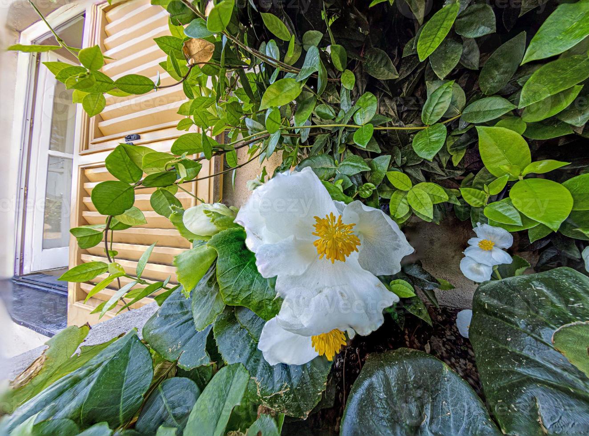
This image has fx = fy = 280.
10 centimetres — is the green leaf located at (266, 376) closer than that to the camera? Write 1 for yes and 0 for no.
0

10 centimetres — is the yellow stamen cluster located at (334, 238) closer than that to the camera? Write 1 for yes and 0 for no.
0

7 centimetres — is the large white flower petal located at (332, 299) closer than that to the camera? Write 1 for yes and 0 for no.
0

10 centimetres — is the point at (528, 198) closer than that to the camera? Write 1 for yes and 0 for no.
0

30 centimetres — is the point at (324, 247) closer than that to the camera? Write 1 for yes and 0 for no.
1

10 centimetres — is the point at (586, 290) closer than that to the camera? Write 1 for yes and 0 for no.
0

